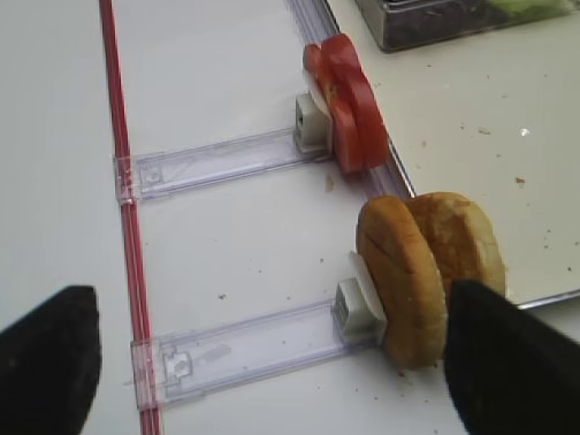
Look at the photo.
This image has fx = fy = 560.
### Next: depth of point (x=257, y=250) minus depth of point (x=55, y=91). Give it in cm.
-7.7 cm

